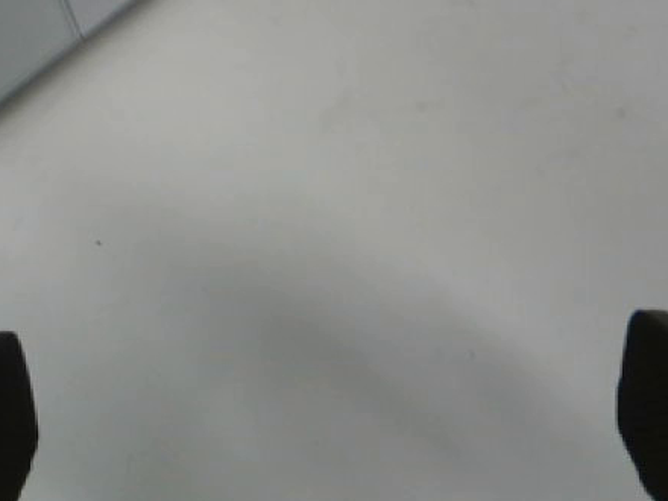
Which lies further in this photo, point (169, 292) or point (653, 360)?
point (169, 292)

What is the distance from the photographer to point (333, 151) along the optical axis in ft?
0.996

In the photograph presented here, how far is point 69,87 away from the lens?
1.009 ft

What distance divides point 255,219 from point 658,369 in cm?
19.7

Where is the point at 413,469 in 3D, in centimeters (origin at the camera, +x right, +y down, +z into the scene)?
(2.7, 7.3, 25.7)

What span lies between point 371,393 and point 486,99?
136 millimetres

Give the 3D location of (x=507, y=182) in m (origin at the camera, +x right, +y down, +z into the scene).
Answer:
(0.070, -0.027, 0.302)

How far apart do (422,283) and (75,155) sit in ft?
0.477

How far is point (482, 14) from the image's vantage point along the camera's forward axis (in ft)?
1.101

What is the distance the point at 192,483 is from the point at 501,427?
0.350 feet

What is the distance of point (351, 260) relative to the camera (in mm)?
285

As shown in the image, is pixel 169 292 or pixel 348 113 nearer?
pixel 169 292

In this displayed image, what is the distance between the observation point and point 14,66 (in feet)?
0.896

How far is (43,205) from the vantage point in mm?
287

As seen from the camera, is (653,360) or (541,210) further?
(541,210)

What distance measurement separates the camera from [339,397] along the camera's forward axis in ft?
0.870

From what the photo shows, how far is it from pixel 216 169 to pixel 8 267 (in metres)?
0.085

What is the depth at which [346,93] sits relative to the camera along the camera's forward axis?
31.5 cm

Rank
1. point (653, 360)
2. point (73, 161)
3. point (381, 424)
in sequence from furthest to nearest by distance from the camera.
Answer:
point (73, 161) > point (381, 424) > point (653, 360)

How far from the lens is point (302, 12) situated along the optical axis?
1.084 ft

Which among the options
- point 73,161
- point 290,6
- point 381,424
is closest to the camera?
point 381,424

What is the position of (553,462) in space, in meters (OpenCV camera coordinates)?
(0.074, 0.072, 0.261)

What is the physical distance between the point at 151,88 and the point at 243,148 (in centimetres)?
4.8
